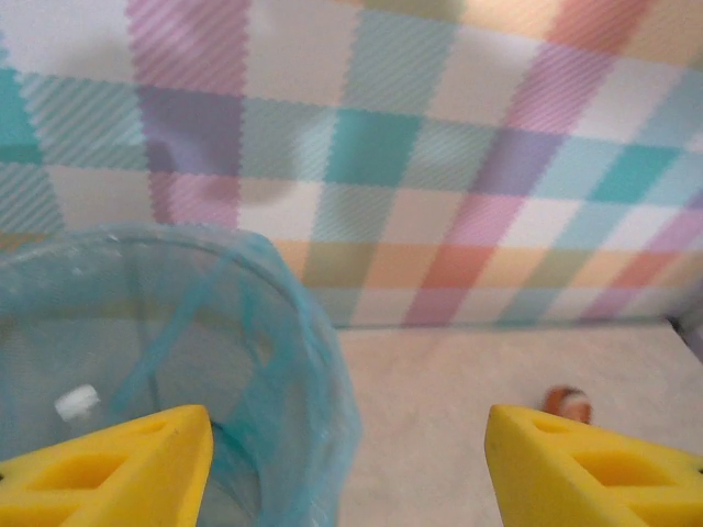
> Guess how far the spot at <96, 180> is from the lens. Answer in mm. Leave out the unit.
416
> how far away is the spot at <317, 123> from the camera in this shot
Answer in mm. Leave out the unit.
413
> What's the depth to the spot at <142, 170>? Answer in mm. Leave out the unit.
417
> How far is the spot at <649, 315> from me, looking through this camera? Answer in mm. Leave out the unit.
837
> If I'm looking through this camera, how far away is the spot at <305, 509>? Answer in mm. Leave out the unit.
217
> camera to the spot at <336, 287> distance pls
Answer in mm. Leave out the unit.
601
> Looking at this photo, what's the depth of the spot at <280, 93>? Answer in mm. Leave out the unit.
385
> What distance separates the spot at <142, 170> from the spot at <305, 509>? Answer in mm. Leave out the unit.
344
